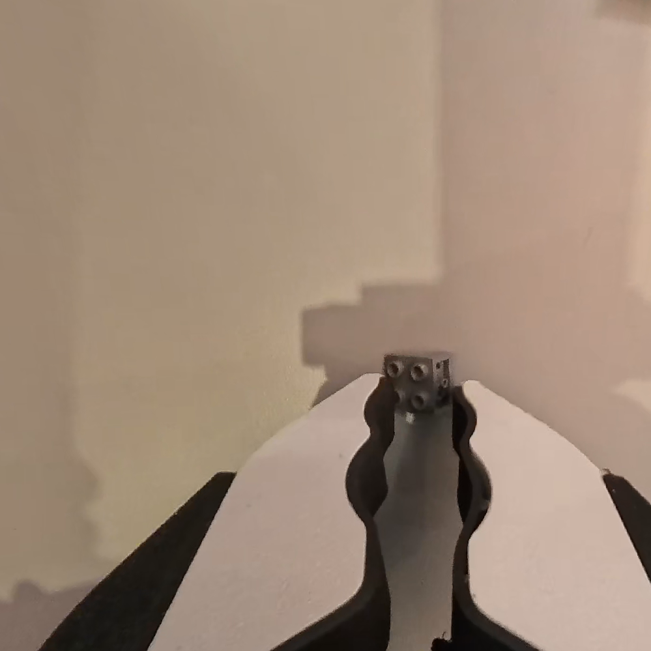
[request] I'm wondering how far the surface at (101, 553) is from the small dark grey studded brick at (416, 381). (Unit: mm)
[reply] The distance of the small dark grey studded brick at (416, 381) from the surface at (101, 553) is about 120mm.
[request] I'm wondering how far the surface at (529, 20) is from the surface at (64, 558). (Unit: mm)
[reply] The distance of the surface at (64, 558) from the surface at (529, 20) is about 205mm.
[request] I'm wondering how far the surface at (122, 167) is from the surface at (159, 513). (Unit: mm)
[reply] The distance of the surface at (159, 513) from the surface at (122, 167) is about 100mm.
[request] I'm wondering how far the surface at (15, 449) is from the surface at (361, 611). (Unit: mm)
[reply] The distance of the surface at (361, 611) from the surface at (15, 449) is about 151mm.
